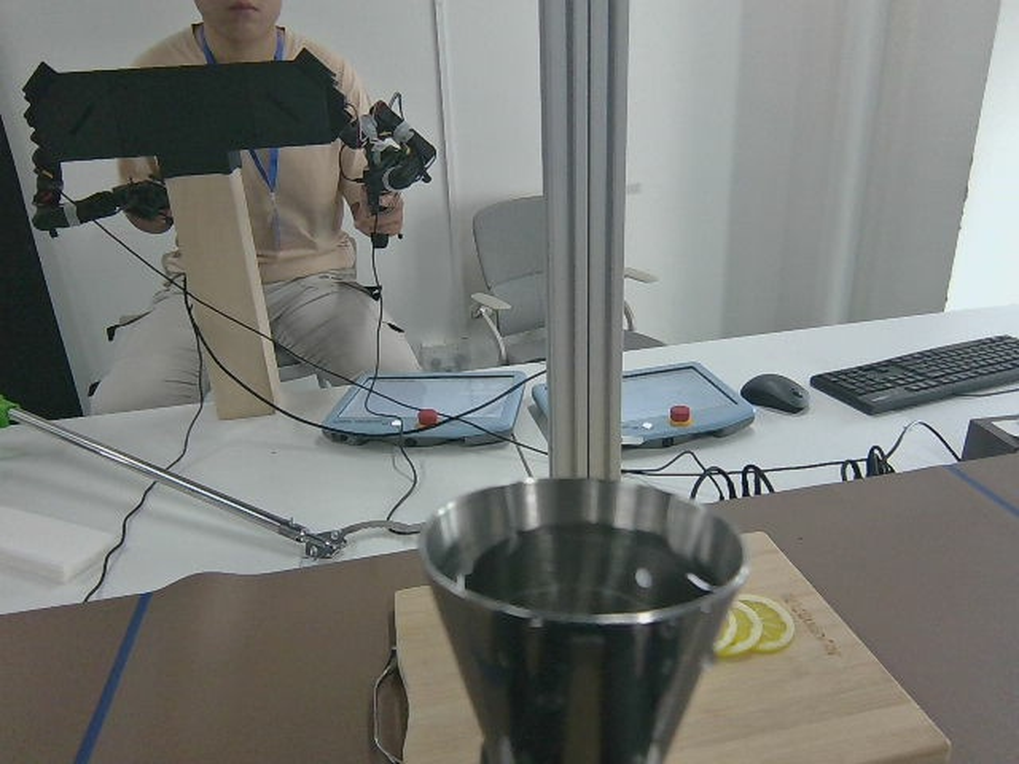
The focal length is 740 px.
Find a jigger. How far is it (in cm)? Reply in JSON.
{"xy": [543, 645], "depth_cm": 22.0}
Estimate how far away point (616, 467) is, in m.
0.668
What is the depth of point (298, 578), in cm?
66.1
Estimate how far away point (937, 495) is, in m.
0.726
